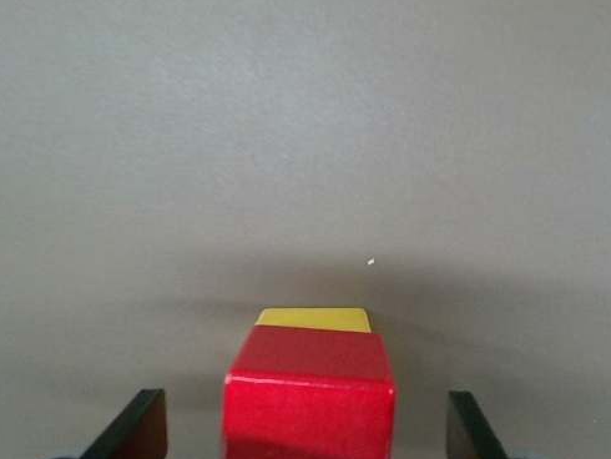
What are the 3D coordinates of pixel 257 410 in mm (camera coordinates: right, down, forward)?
(-14, 54, 146)

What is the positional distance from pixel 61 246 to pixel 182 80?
99 millimetres

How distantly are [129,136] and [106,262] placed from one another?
62 millimetres

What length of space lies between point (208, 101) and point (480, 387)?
0.192 meters

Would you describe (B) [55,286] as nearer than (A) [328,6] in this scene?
No

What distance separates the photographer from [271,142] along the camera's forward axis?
0.756 ft

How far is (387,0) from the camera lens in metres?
0.220

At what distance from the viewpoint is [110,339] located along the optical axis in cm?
24.4

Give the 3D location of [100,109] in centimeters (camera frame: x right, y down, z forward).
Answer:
(-9.7, -5.7, 23.3)

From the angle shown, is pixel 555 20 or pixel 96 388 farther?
pixel 96 388

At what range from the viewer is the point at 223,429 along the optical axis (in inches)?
5.83

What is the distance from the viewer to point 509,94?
221mm

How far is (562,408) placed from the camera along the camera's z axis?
23.4 cm

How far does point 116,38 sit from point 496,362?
24.0 cm

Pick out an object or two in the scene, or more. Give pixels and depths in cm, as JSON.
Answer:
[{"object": "red block", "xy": [311, 420], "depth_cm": 14.5}, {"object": "yellow cube", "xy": [312, 319], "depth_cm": 21.5}]

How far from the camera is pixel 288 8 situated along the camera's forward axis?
0.735ft

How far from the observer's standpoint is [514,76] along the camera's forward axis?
0.220 m
